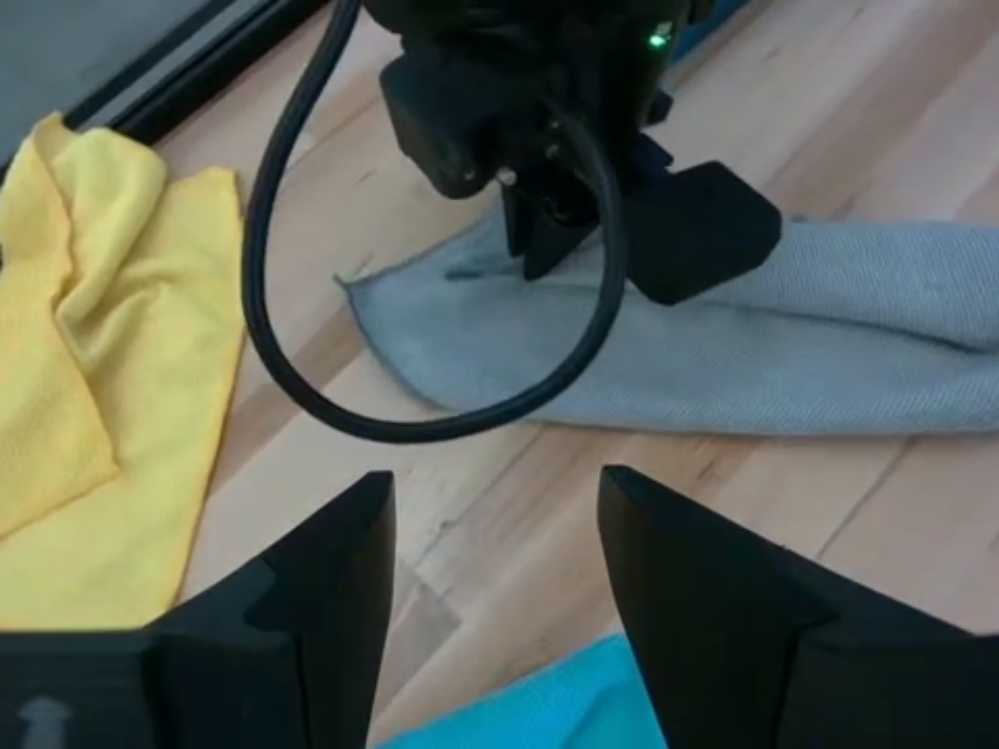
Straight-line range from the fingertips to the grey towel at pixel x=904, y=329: 280 mm.
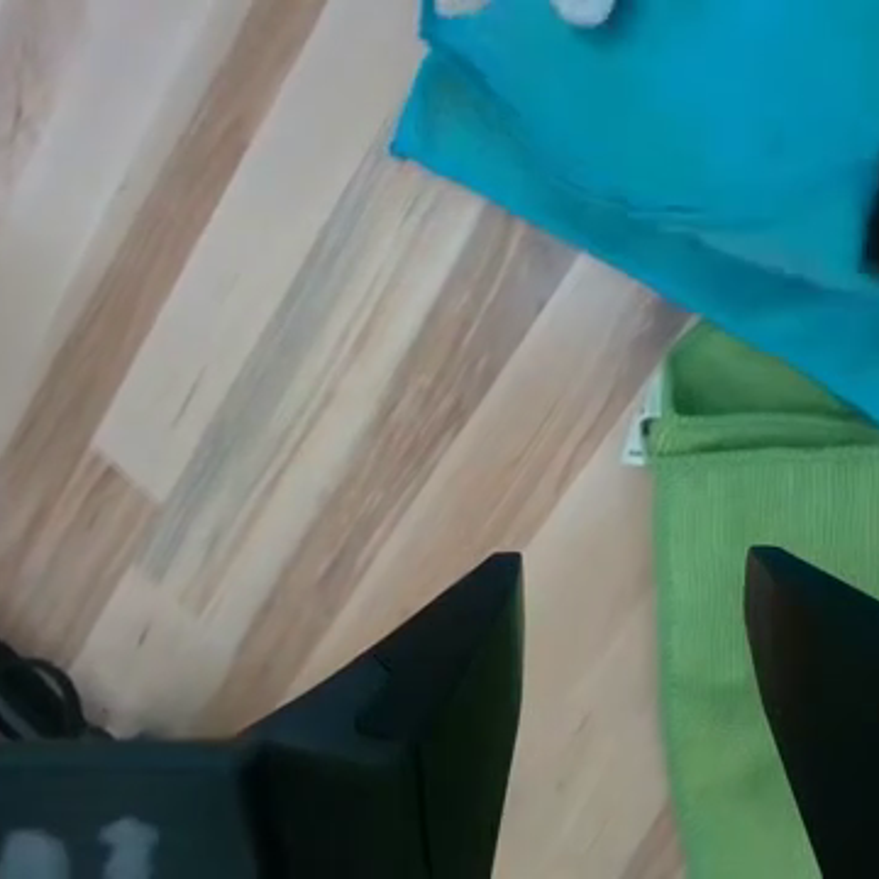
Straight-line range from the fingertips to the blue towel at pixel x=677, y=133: 192 mm.
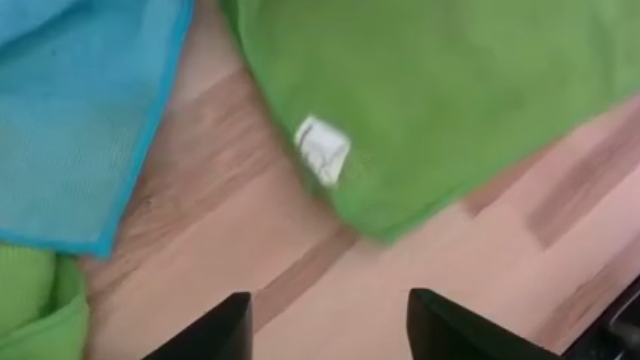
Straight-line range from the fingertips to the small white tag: 141 mm.
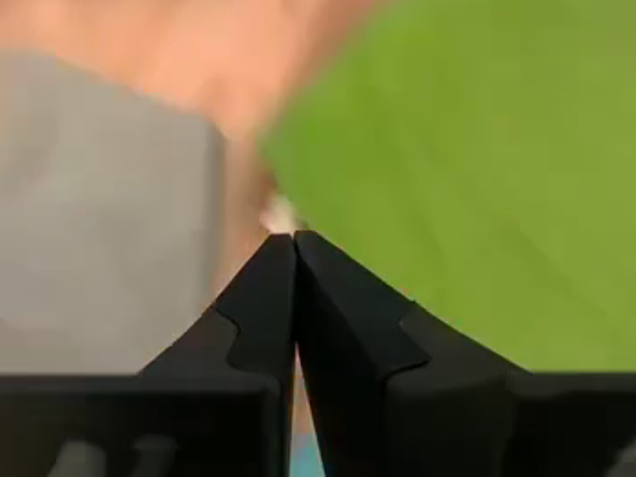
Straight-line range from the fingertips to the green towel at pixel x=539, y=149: 332 mm.
